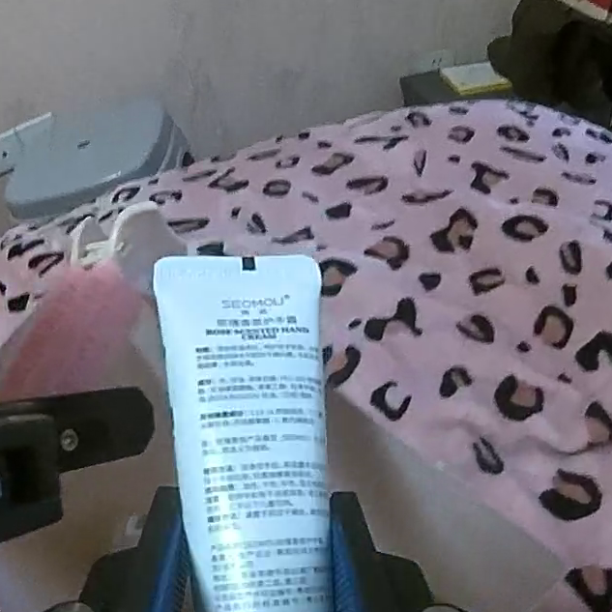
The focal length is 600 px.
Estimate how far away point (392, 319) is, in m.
0.384
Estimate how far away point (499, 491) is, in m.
0.293
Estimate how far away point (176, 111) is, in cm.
115.4
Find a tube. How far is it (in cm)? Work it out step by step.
Location: (241, 322)
Endpoints: (184, 525), (328, 518)
Apparent span = sqrt((328 - 184)^2 + (525 - 518)^2) = 144 px
Actual span ≈ 2.7 cm
Distance = focal length * actual span / apparent span = 600 * 2.7 / 144 = 11.2 cm
